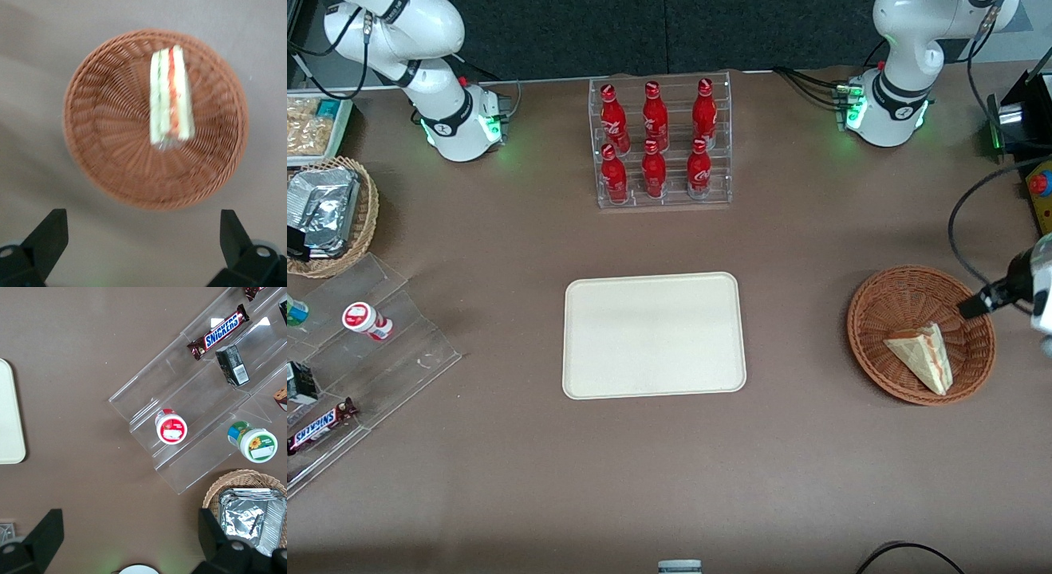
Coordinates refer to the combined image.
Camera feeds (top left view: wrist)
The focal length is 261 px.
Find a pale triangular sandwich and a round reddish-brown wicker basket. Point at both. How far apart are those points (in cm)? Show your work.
Pale triangular sandwich: pixel (169, 96), depth ≈ 34.3 cm
Round reddish-brown wicker basket: pixel (100, 159), depth ≈ 45.8 cm
Gap across the image ≈ 15.5 cm
Depth gap = 45.8 - 34.3 = 11.5 cm
Total distance = sqrt(gap across the image^2 + depth gap^2) = sqrt(15.5^2 + 11.5^2) = 19.3 cm
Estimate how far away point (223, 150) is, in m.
0.428
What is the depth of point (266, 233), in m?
0.501
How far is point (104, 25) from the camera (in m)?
0.424
